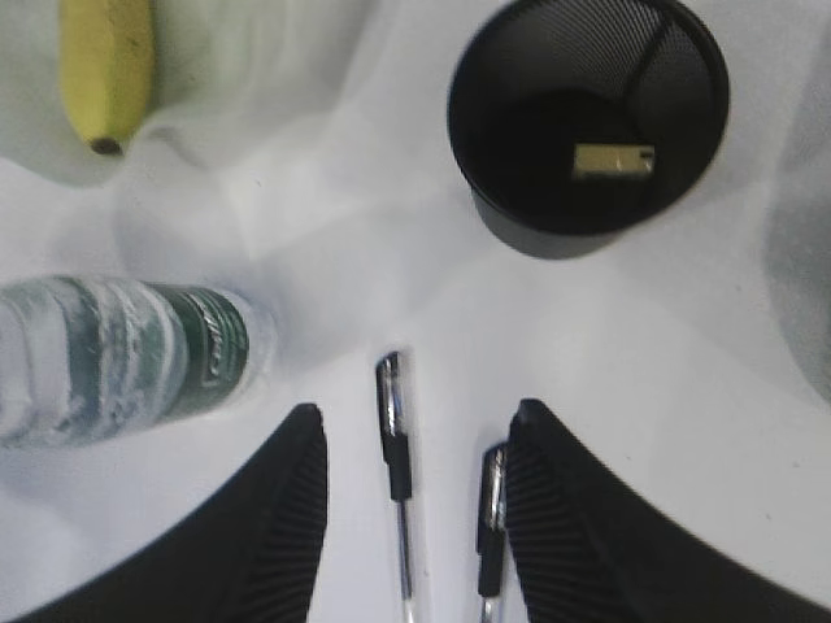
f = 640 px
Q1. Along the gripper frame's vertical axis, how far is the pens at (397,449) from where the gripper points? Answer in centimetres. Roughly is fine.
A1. In the tool frame, the vertical correction needed to align with the pens at (397,449) is 11 centimetres down.

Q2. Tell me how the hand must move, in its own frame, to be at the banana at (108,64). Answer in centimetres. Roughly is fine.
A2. In the tool frame, the offset from the fingertips to the banana at (108,64) is 13 centimetres to the left, 5 centimetres up and 20 centimetres forward.

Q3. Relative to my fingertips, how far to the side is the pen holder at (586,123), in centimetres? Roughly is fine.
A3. Should be 8 centimetres to the right.

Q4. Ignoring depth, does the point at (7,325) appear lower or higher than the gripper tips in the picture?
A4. In the picture, the point at (7,325) appears higher than the gripper tips.

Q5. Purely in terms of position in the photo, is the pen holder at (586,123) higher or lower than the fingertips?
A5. The pen holder at (586,123) is higher in the photo.

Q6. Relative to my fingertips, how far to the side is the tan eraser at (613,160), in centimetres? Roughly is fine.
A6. Should be 9 centimetres to the right.

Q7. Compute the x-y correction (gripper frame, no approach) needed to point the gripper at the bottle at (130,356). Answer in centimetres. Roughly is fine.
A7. The gripper should go 9 centimetres to the left and 3 centimetres down.

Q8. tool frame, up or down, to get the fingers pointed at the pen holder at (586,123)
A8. Move up.

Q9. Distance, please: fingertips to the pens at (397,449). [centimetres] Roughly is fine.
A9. Close to 18 centimetres.

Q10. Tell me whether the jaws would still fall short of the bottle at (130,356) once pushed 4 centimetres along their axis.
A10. Yes.

